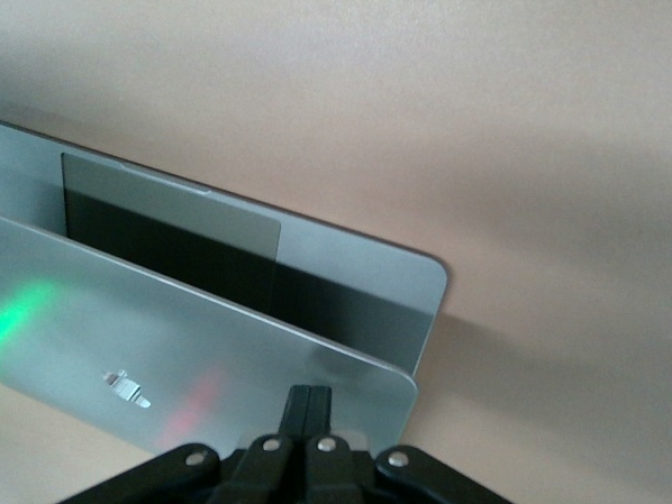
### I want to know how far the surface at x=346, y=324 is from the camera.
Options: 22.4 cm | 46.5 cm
22.4 cm

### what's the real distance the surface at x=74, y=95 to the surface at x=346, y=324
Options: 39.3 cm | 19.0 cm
19.0 cm

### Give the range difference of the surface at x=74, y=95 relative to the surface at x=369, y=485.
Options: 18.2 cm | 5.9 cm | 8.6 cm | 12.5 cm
12.5 cm

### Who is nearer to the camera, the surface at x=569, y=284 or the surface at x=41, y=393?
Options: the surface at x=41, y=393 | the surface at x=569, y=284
the surface at x=569, y=284

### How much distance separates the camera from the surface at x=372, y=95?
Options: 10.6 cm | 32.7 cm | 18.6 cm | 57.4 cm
18.6 cm

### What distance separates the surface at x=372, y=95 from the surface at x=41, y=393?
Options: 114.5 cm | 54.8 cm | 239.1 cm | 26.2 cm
26.2 cm

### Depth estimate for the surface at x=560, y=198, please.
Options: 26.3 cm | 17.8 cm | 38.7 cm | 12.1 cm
17.8 cm

